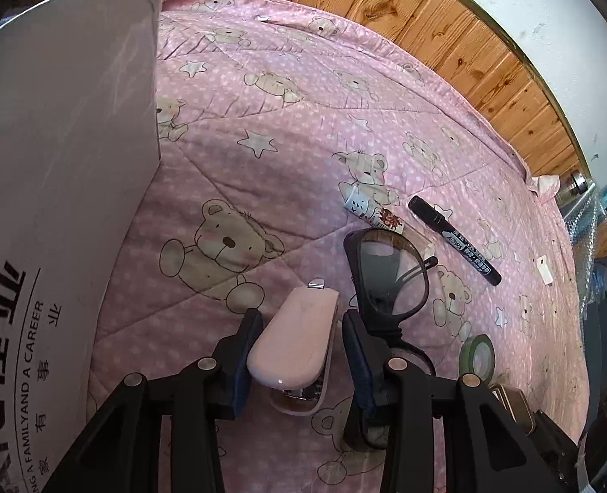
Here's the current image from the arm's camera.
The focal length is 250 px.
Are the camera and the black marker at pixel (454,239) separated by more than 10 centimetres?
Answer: yes
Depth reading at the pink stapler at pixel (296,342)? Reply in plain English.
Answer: From where the picture was taken, the pink stapler at pixel (296,342) is about 8.9 centimetres away.
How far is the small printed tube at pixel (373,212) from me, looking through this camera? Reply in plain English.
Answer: Seen from the camera, the small printed tube at pixel (373,212) lies at a depth of 17.4 centimetres.
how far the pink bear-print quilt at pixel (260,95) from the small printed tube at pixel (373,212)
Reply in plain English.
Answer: Measured in 3D, the distance from the pink bear-print quilt at pixel (260,95) to the small printed tube at pixel (373,212) is 14.2 centimetres.
